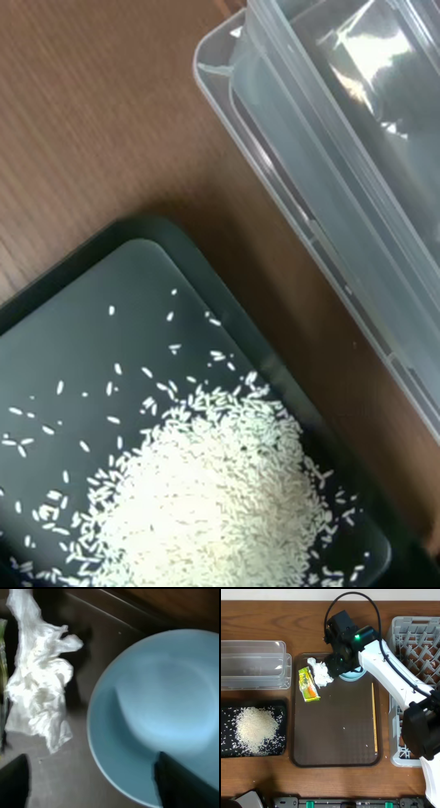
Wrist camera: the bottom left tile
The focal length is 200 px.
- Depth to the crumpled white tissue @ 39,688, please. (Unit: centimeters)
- Approximately 15.4 cm
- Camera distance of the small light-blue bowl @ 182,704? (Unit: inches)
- Approximately 7.0 in
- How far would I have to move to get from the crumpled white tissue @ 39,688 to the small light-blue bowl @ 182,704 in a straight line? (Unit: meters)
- Approximately 0.122 m
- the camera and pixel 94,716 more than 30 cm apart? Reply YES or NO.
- NO
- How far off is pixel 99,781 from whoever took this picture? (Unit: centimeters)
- Approximately 19.2 cm
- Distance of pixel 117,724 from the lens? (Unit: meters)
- Approximately 0.176 m
